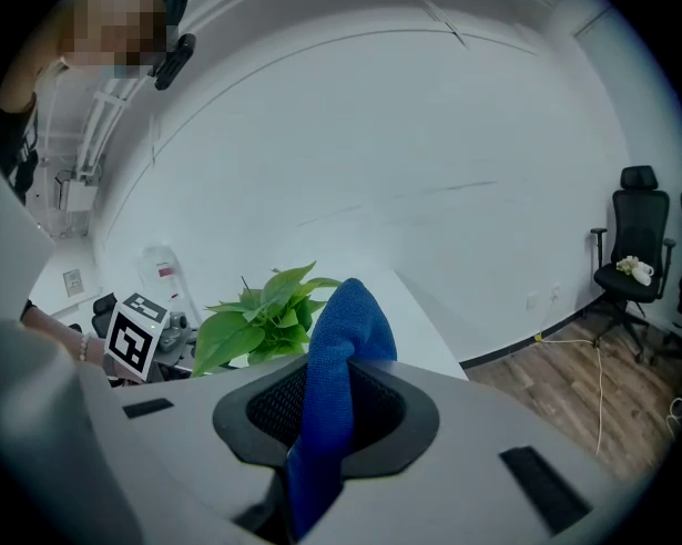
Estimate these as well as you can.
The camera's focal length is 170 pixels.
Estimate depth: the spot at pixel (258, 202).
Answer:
76.6 cm
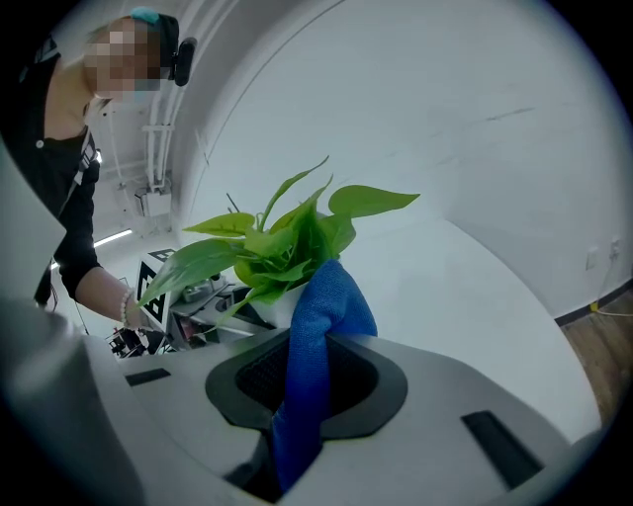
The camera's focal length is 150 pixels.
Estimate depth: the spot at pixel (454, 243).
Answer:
28.2 cm
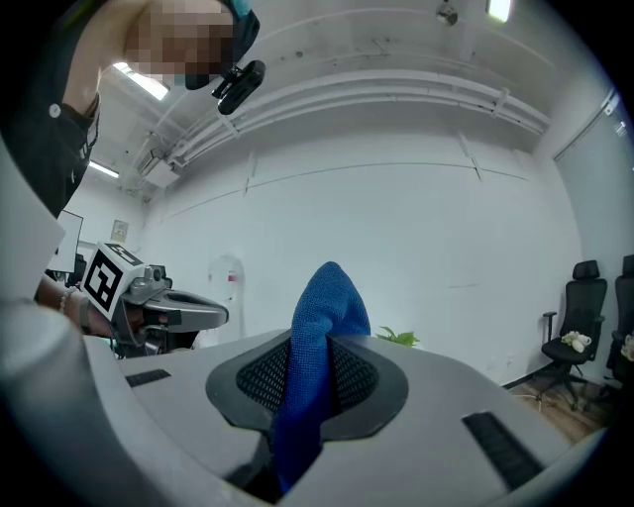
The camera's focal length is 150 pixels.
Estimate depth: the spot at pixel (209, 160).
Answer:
207.4 cm
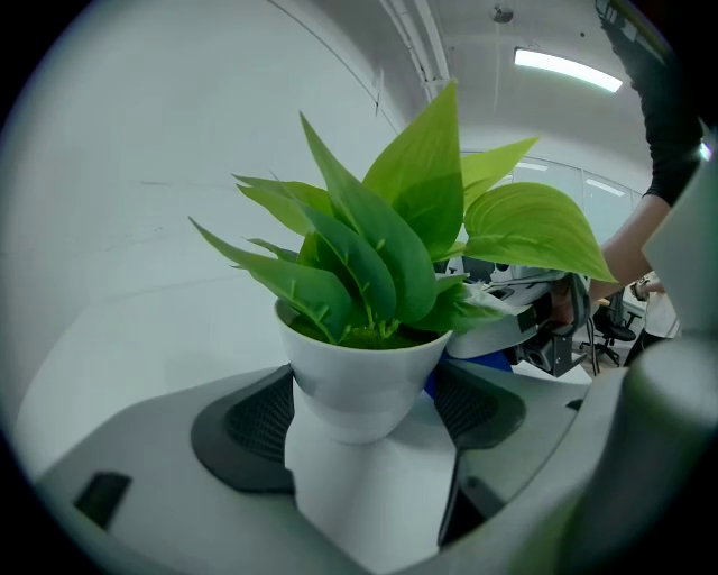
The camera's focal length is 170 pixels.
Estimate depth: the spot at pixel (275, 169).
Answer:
54.4 cm
